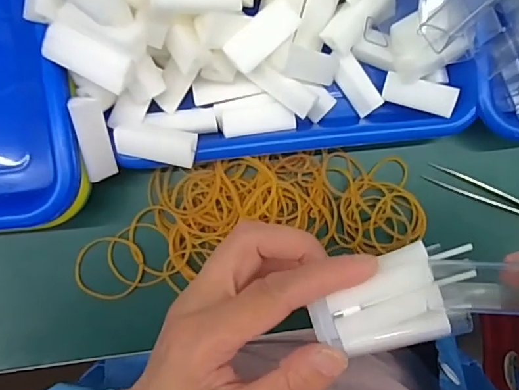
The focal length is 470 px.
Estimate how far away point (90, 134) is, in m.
0.267
